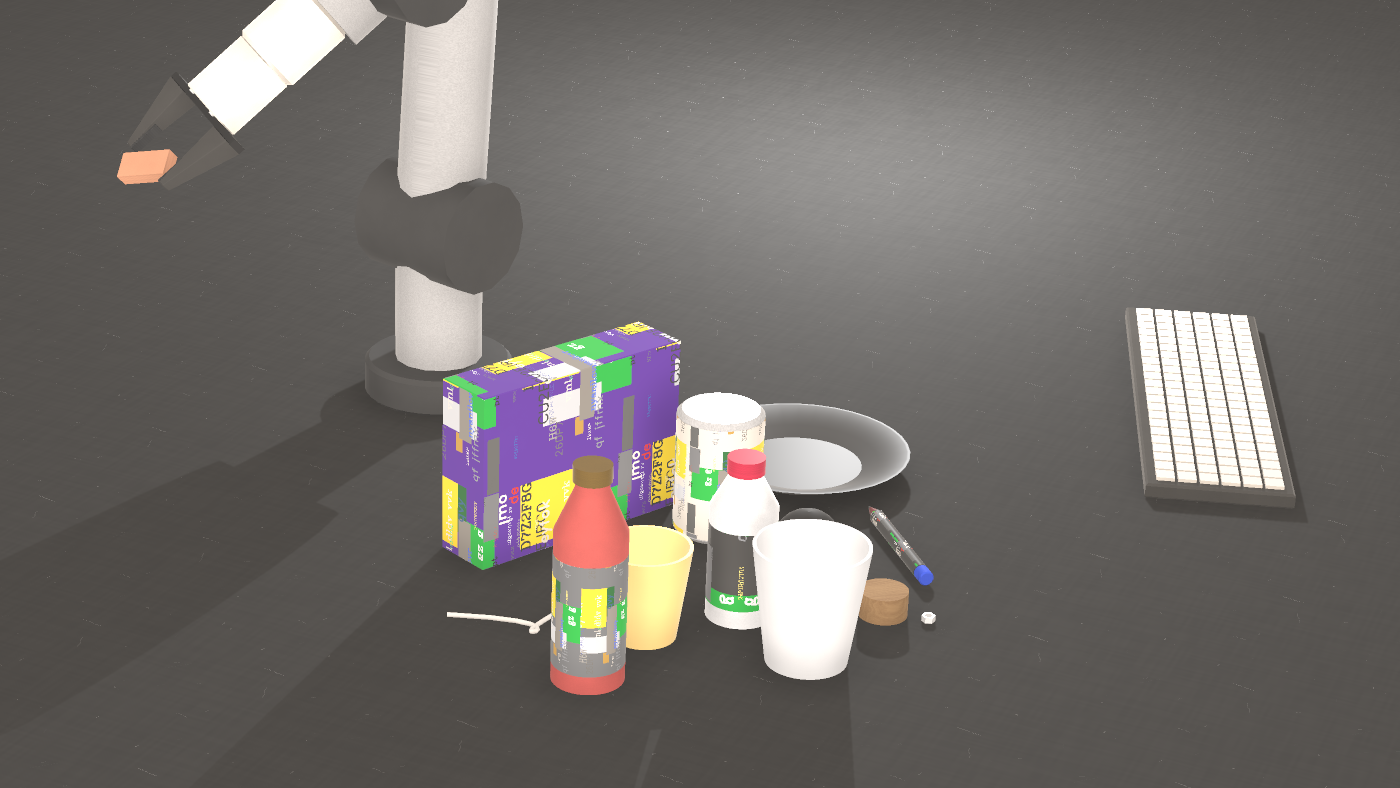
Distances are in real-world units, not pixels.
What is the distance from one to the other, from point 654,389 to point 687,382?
312 millimetres

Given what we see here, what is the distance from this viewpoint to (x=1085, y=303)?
2873 millimetres

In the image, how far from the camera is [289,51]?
2.22 m

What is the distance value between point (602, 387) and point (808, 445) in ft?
0.94

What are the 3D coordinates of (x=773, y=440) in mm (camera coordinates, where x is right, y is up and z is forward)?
(66, -42, 2512)

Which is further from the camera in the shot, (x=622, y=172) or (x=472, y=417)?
(x=622, y=172)

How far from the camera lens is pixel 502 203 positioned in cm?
251.0

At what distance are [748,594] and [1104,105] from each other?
1525mm

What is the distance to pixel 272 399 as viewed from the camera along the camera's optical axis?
8.407 feet

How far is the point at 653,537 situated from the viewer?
2.17m

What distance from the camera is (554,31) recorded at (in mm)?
3738

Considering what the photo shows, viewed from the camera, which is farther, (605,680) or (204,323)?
(204,323)

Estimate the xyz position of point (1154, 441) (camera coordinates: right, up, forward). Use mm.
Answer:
(410, -43, 2511)

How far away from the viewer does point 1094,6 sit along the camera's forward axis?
3.97 metres

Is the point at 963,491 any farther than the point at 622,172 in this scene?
No

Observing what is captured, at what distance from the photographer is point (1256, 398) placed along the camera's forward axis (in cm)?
261.3

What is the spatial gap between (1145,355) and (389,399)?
2.411 feet

